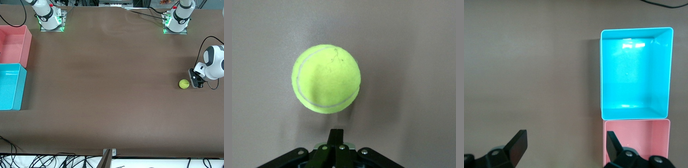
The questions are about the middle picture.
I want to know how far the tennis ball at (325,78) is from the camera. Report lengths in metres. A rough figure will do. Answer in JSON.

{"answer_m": 0.10}

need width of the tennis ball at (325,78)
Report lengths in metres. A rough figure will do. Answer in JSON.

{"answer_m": 0.06}

